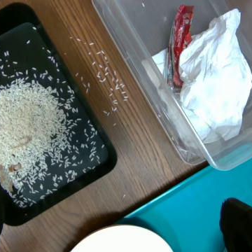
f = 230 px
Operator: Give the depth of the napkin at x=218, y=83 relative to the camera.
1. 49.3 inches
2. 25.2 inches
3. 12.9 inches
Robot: 3
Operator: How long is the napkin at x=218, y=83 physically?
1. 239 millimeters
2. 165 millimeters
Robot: 2
